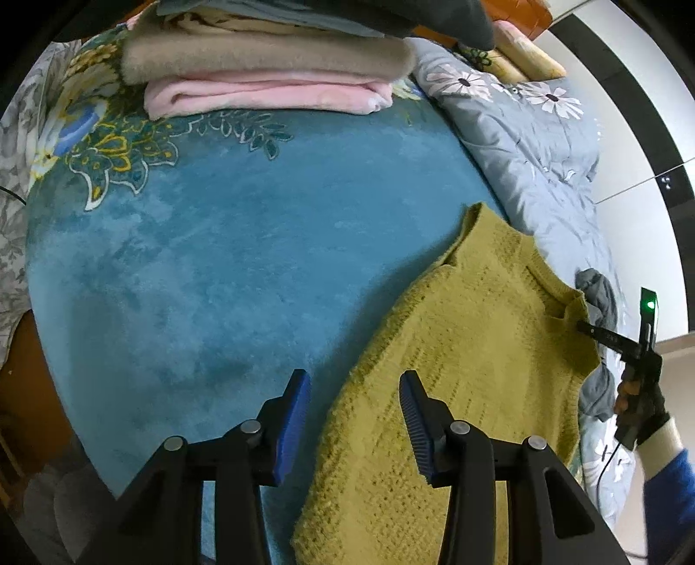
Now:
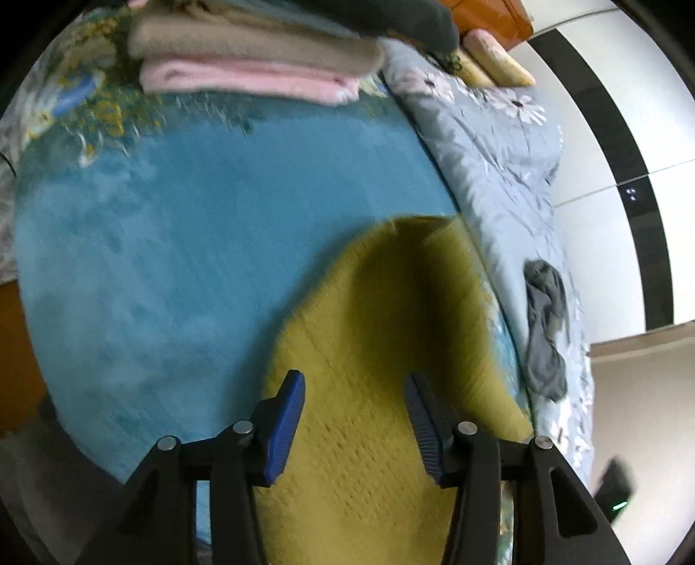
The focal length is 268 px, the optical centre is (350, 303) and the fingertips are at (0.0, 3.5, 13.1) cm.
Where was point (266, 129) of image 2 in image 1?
[294, 148]
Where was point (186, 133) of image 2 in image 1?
[201, 160]
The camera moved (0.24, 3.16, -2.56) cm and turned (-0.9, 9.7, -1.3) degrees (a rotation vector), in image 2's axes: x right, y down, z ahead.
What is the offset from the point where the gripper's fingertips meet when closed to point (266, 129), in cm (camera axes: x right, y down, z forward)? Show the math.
Same point in image 1: (294, 148)
Lens distortion: too large to triangulate
Depth by eye ≈ 22.7 cm
Right of the camera ≈ -8.7 cm
Down from the camera ≈ -18.1 cm
From the fingertips = (right, down, depth) - fingertips = (-8.7, -18.1, 22.7) - (0.0, 3.5, 13.1) = (-8.7, -21.6, 9.6) cm
If I closed now, would that point be between the fingertips? no
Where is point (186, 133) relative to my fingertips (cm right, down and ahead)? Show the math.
Same point in image 1: (201, 160)
Lens distortion: too large to triangulate
Depth by eye ≈ 17.4 cm
Right of the camera ≈ -15.0 cm
Down from the camera ≈ -15.5 cm
From the fingertips = (right, down, depth) - fingertips = (-15.0, -15.5, 17.4) - (0.0, 3.5, 13.1) = (-15.0, -19.0, 4.3) cm
If I closed now, would that point be between the fingertips? no
